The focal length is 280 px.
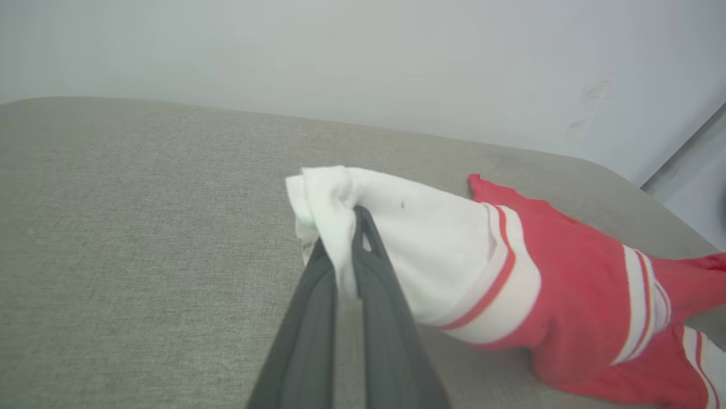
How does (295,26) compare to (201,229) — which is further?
(295,26)

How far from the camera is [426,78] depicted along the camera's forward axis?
60.8 centimetres

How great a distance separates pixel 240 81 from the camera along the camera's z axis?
553mm

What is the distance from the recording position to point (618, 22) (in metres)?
0.588

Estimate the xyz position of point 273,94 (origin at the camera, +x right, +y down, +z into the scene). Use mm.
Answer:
(-183, -208, 579)

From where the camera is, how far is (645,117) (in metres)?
0.776

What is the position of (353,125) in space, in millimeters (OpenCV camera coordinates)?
(-11, -107, 439)

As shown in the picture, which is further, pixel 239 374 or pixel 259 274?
pixel 259 274

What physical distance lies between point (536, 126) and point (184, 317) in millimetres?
854

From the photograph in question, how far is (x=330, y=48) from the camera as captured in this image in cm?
53.9

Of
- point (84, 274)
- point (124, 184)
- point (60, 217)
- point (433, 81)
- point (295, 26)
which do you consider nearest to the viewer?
point (84, 274)

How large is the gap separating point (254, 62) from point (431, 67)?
362 mm

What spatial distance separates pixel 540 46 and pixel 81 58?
0.920 m

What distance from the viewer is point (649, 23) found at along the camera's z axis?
597 millimetres

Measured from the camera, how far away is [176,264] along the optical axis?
19.4cm

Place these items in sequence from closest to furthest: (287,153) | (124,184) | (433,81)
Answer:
(124,184), (287,153), (433,81)

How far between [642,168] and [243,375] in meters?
1.303

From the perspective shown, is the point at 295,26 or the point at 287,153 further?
the point at 295,26

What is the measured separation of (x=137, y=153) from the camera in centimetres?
27.7

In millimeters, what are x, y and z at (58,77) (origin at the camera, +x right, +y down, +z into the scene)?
(-575, -221, 498)

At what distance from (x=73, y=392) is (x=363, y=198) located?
0.592 ft

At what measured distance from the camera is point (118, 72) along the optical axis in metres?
0.511

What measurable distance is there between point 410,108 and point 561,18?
0.362m
